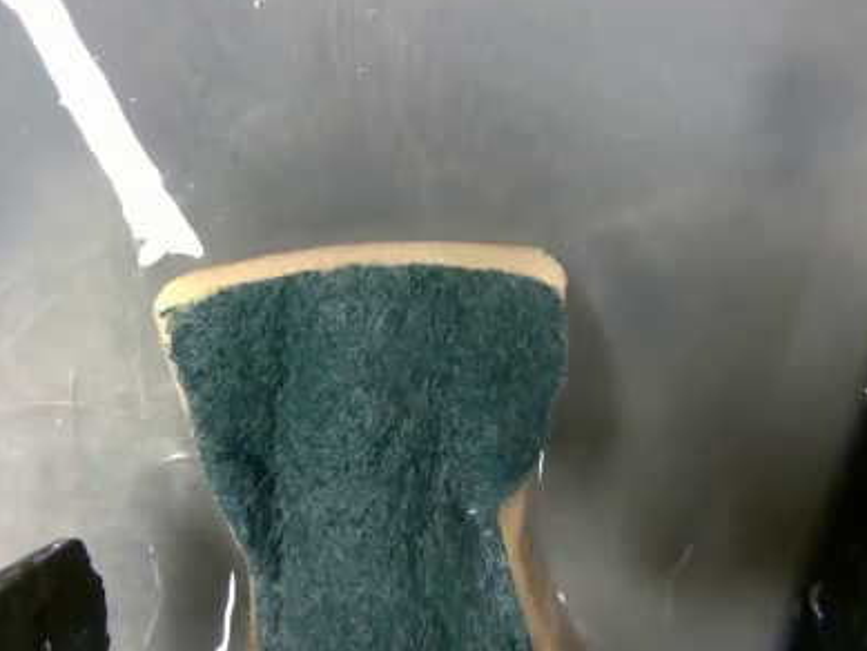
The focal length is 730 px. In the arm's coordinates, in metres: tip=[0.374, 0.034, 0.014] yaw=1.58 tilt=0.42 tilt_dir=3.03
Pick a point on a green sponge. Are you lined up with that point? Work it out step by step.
Green sponge: at (362, 478)
Spot straight below the gripper: (455, 578)
Gap right in the picture ≈ -0.012 m
Gap up in the picture ≈ 0.015 m
Picture right, in the arm's axes = (cos(yaw), sin(yaw)) = (cos(1.58), sin(1.58)) = (-0.009, 1.000)
Picture up, in the arm's axes = (-sin(yaw), cos(yaw)) = (-1.000, -0.009)
Move = gap right · picture right + gap up · picture up = -0.012 · (-0.009, 1.000) + 0.015 · (-1.000, -0.009) = (-0.015, -0.012) m
Target = tip + move = (0.374, 0.034) + (-0.015, -0.012) = (0.359, 0.022) m
Length of the move = √((-0.015)² + (-0.012)²) = 0.019 m
Lined up (within 0.02 m)? 0.019 < 0.02, so yes
